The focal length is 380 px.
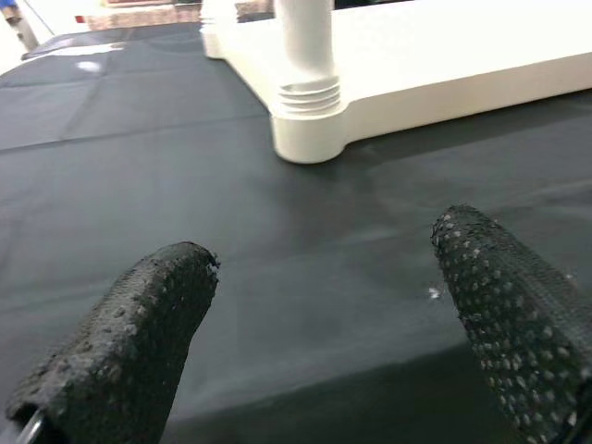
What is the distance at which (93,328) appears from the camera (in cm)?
6.1

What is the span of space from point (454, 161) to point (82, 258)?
0.23 meters

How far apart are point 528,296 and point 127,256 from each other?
7.28 inches

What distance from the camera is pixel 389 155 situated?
0.862 feet

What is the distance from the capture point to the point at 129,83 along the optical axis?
456mm

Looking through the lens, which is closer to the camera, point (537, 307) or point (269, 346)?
point (537, 307)

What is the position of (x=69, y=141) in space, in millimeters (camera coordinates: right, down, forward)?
(-199, -67, 327)

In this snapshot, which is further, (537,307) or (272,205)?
(272,205)

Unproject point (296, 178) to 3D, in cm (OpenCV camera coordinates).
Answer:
(-0.1, -2.7, 24.8)

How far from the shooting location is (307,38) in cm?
22.0

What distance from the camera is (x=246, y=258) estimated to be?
18.8cm

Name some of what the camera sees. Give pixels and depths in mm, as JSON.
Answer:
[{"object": "socket", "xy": [309, 102], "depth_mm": 242}]

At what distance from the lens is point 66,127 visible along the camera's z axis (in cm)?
35.6

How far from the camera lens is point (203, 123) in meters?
0.34

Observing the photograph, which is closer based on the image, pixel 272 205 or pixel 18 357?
pixel 18 357

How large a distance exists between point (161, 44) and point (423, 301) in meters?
0.62

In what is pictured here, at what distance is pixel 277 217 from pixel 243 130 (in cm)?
13.3

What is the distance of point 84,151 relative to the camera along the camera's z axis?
31.1 cm
